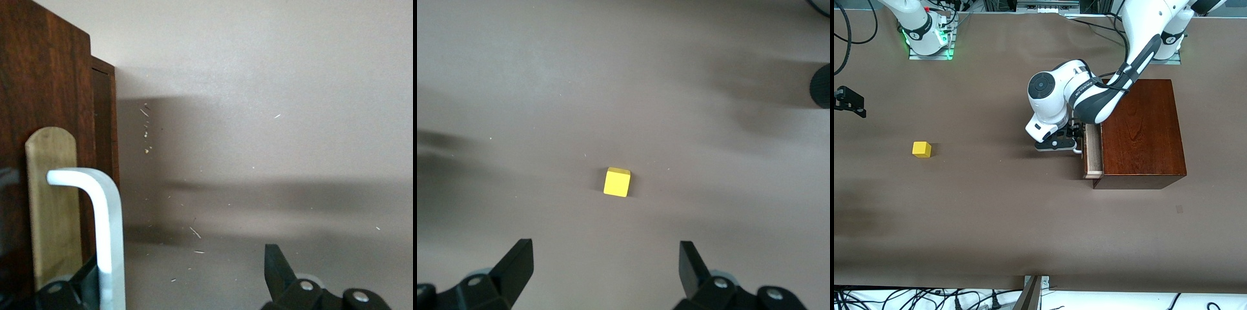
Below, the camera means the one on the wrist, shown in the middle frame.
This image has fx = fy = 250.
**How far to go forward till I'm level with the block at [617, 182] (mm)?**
It's 361 millimeters.

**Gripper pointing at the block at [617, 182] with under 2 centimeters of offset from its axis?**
No.

